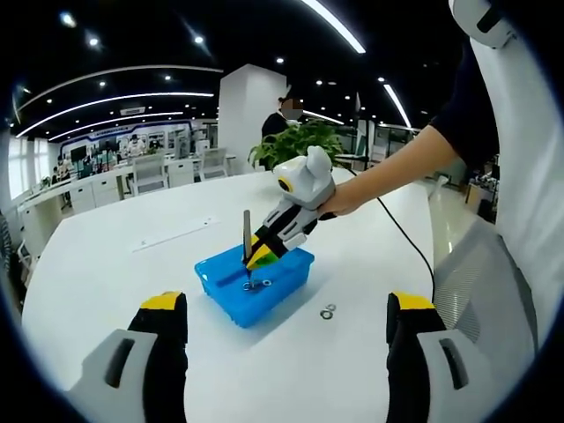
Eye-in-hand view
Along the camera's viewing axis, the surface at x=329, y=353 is 0.18 m out.
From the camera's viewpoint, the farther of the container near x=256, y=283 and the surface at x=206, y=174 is the surface at x=206, y=174.
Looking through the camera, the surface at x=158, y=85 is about 3.02 m away.
